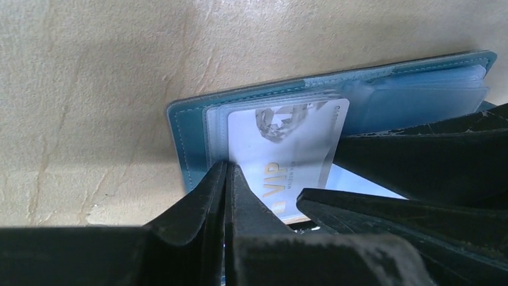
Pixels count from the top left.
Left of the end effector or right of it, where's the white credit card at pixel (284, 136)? right
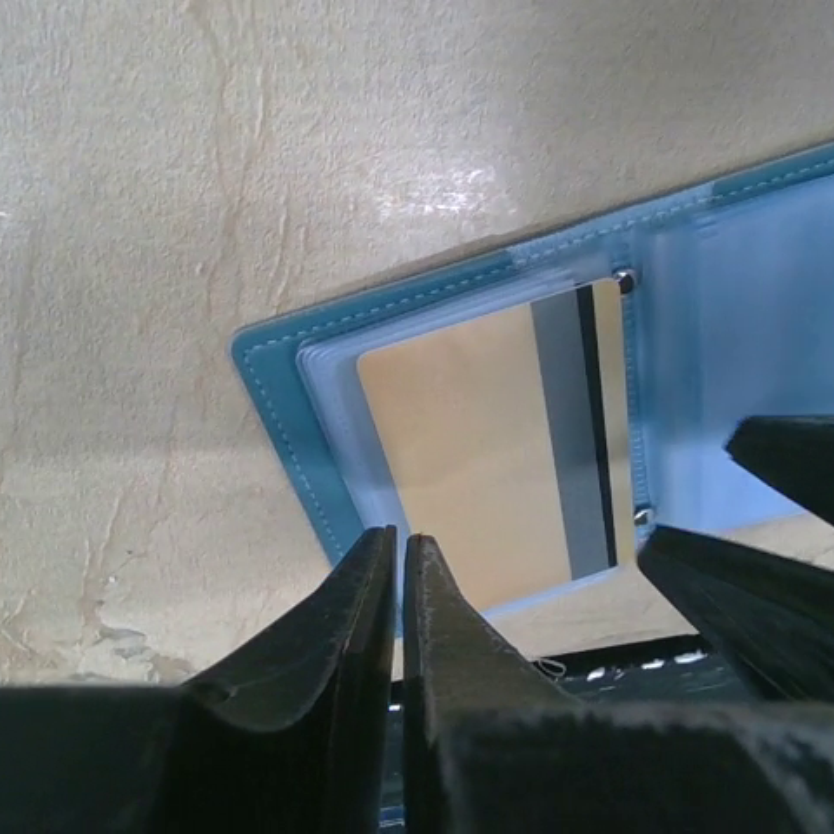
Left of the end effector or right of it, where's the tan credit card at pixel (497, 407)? right
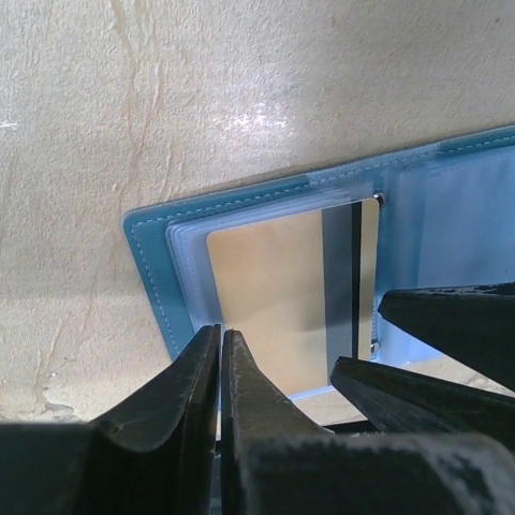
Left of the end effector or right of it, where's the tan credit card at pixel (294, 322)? right
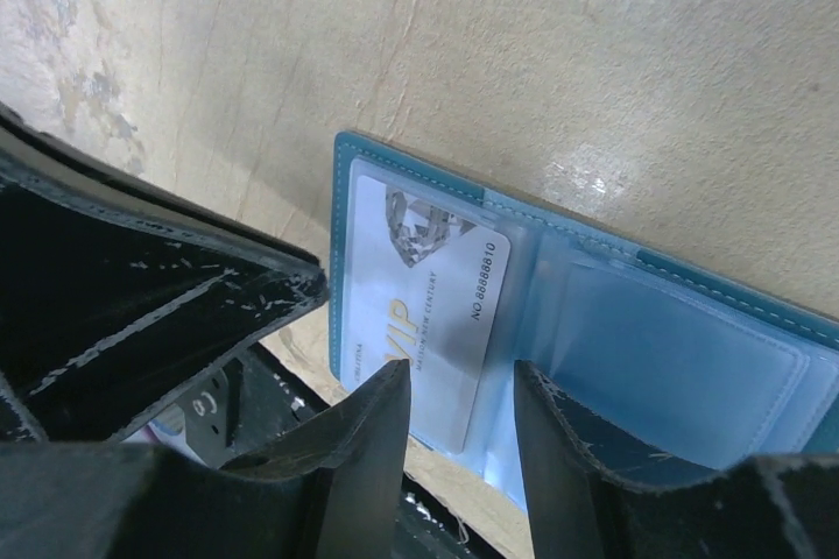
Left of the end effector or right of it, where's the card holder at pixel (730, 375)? right
